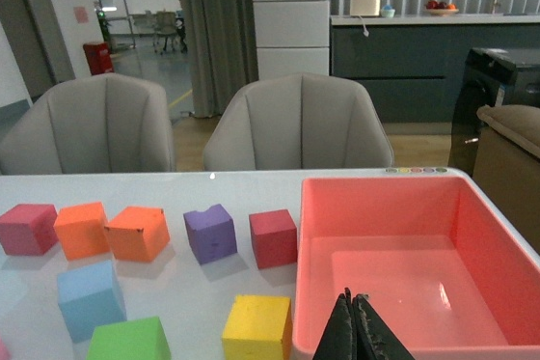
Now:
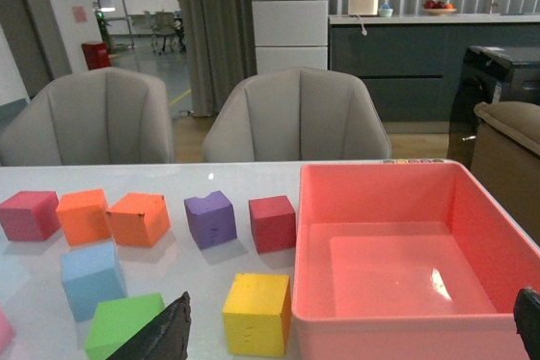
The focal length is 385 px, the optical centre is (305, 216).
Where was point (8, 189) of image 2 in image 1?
[6, 199]
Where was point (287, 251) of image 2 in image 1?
[289, 266]
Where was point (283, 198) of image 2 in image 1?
[285, 212]
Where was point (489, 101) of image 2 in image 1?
[492, 104]
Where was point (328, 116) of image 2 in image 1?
[330, 122]
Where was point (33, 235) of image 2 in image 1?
[31, 249]
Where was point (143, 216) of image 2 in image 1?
[141, 231]
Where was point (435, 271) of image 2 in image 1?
[439, 289]
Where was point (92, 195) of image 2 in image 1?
[90, 208]
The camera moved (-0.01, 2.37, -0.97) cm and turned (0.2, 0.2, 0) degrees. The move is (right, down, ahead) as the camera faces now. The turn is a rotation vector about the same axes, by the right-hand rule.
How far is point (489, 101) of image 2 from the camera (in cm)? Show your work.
In image 1: (492, 104)
Lens distortion: small
Without the rotation = (492, 104) rotated by (-0.2, -0.2, 0) degrees = (490, 106)
Disparity in y = 106 − 101 = 5 px, too small to triangulate
Depth by eye ≈ 184.0 cm
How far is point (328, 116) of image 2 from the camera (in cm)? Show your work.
In image 1: (330, 122)
Lens distortion: small
Without the rotation = (330, 122) rotated by (-0.2, -0.2, 0) degrees = (329, 123)
Disparity in y = 123 − 116 = 7 px, too small to triangulate
Depth by eye ≈ 102.8 cm
